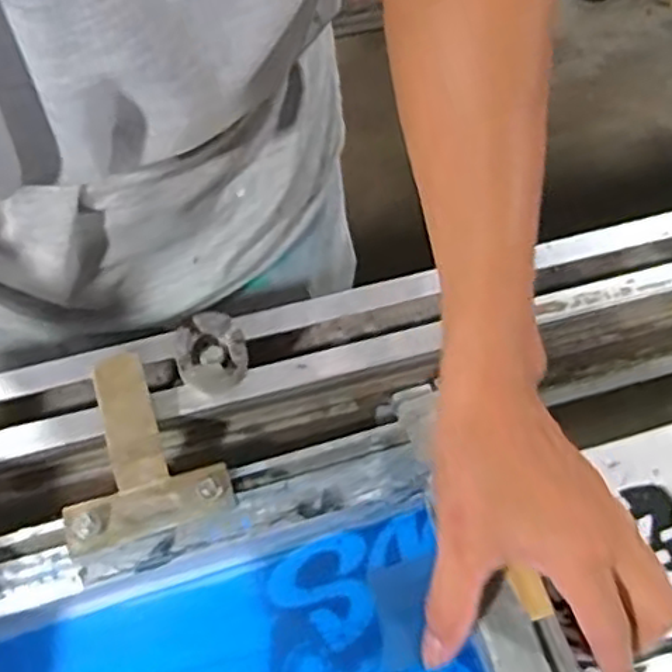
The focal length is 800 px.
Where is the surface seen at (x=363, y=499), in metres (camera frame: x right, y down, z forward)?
(0.014, 0.082, 0.418)

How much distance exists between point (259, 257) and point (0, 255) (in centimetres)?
17.4

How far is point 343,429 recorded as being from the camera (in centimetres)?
46.6

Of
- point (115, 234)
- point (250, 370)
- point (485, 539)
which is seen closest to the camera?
point (485, 539)

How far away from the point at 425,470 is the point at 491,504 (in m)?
0.069

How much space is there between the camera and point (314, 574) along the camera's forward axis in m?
0.427

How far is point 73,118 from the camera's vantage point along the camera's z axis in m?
0.338

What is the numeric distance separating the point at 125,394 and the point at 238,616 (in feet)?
0.411

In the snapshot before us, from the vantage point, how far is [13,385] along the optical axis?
48.9 centimetres

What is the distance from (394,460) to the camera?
0.429 metres

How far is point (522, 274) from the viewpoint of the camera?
1.240ft

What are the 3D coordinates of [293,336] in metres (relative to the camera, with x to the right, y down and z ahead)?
(-0.026, -0.001, 0.478)

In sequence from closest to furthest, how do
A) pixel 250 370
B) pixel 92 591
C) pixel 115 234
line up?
1. pixel 92 591
2. pixel 250 370
3. pixel 115 234

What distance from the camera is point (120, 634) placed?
409 mm

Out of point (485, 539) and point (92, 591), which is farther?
point (92, 591)

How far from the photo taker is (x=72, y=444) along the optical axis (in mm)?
446

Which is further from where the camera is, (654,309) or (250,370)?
(654,309)

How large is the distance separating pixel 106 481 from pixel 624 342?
0.314 m

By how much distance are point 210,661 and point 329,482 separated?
10.2cm

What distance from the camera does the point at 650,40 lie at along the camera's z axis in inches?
64.50

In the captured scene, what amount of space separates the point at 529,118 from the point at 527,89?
0.044ft

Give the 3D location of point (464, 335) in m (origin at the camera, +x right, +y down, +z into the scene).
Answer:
(0.060, -0.002, 0.377)

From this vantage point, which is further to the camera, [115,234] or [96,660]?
[115,234]
